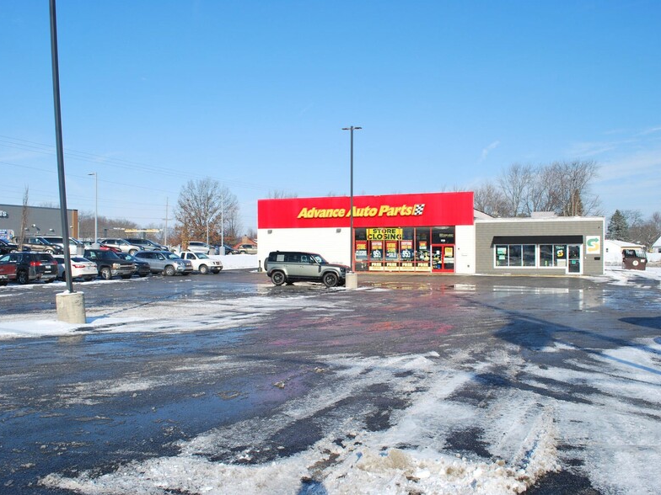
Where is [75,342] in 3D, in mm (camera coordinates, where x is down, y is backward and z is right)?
(1890, -10653, -5081)

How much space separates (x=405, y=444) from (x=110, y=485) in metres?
2.45

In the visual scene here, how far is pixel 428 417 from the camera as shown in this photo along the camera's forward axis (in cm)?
556

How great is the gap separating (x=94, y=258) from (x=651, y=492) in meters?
34.1

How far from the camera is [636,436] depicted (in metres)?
5.08

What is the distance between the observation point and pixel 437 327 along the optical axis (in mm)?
12541

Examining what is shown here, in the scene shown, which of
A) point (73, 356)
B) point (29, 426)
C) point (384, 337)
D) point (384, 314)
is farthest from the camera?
point (384, 314)

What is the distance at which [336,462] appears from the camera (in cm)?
437

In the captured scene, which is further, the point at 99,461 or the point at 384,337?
the point at 384,337

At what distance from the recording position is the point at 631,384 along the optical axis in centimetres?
715

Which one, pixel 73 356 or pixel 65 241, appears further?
pixel 65 241

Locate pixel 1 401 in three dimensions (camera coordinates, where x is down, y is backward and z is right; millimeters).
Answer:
(1803, -6267, -3858)

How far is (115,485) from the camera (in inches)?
158

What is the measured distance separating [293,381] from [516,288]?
21275mm

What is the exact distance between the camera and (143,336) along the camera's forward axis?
1140cm

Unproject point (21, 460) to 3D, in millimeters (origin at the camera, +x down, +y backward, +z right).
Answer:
(1791, -4498, -2599)

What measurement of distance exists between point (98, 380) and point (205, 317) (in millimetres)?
7231

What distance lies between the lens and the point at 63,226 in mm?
12758

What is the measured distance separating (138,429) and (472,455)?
3175mm

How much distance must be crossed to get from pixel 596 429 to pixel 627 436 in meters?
0.28

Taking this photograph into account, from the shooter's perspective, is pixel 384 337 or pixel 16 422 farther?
pixel 384 337

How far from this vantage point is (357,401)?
625 centimetres

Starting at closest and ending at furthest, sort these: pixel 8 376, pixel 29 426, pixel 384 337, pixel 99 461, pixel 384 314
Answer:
pixel 99 461 → pixel 29 426 → pixel 8 376 → pixel 384 337 → pixel 384 314
